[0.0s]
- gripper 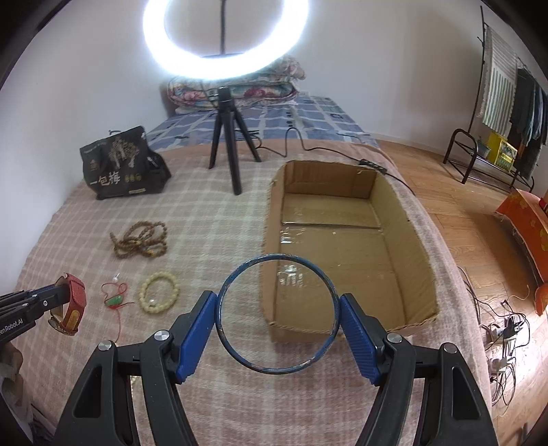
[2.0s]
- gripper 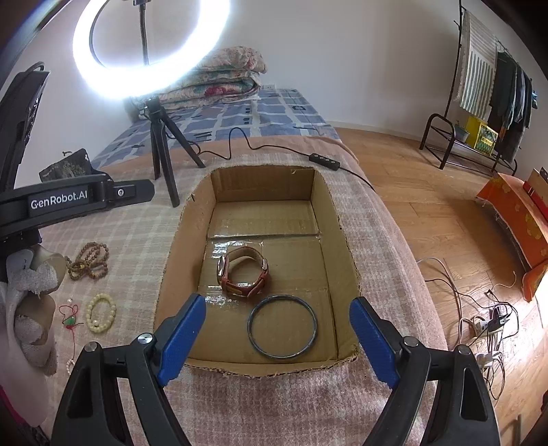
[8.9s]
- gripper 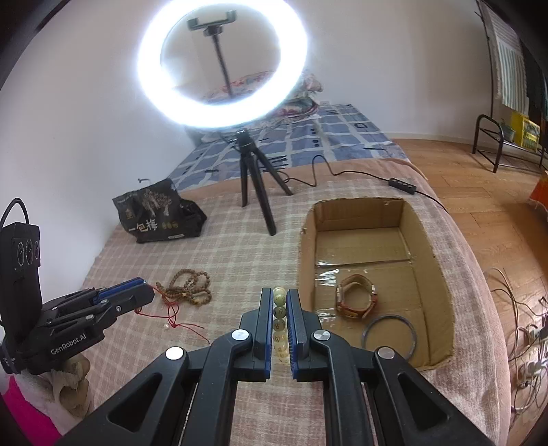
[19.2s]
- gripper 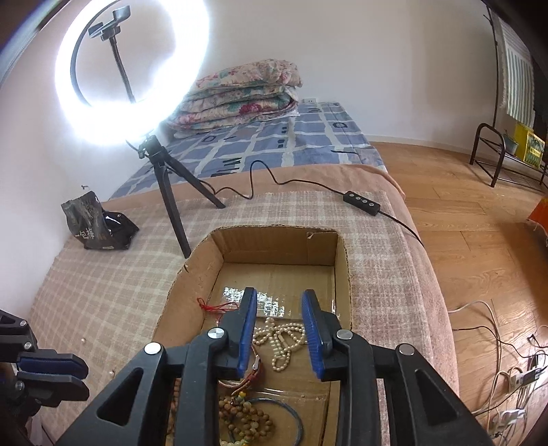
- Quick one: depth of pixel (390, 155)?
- 1158 mm
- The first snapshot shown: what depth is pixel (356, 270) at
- 248 mm
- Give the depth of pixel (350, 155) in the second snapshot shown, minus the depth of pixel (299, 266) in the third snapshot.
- 235 mm
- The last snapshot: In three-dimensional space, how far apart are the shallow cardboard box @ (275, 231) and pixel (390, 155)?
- 1300 mm
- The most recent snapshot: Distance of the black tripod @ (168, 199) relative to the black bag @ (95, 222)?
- 228 mm
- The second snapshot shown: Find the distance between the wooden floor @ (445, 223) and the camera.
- 785 mm
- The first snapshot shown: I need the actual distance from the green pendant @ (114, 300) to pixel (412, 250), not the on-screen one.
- 388 mm
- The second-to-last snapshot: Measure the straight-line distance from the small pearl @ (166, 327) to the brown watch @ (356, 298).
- 302 mm
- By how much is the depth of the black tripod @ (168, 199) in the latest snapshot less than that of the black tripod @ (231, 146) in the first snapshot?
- 50 mm
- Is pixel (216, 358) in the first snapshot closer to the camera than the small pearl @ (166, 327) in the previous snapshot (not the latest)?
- yep
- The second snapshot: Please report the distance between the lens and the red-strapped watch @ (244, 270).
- 248 mm
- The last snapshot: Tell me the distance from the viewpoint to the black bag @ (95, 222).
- 333 mm
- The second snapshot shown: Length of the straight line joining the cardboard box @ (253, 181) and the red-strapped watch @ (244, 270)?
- 139 mm
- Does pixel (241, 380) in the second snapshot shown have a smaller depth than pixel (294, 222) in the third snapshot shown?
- yep
